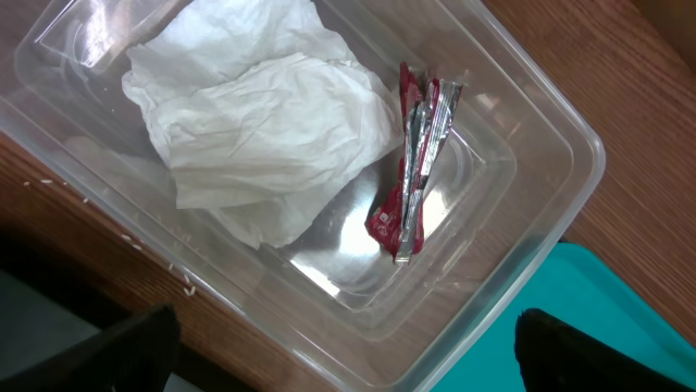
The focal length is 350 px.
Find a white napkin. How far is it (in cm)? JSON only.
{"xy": [252, 88], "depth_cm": 22.5}
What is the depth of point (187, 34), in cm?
23.0
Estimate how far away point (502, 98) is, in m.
0.212
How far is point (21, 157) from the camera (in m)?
0.236
